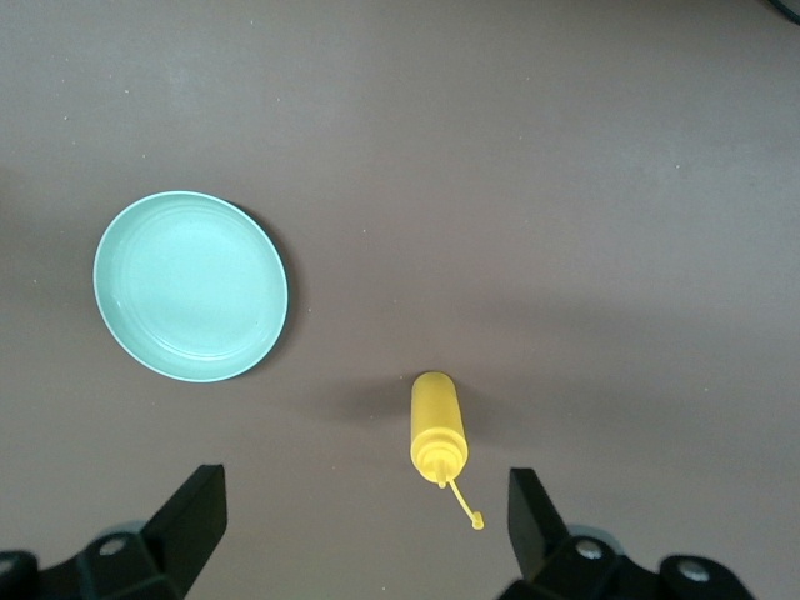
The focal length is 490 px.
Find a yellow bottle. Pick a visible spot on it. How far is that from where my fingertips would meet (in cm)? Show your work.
Where the fingertips would meet: at (371, 478), depth ≈ 16.4 cm
Yellow bottle: at (435, 425), depth ≈ 40.5 cm
Ahead = object depth - fingertip depth = 40.5 - 16.4 = 24.1 cm
Right of the fingertips ≈ 3.8 cm
Down from the fingertips ≈ 4.4 cm
Straight-line distance = √(ahead² + right² + down²) = √(24.1² + 3.8² + 4.4²) = 24.8 cm
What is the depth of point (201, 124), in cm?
47.4
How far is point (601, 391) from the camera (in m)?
0.531
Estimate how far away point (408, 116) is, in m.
0.468
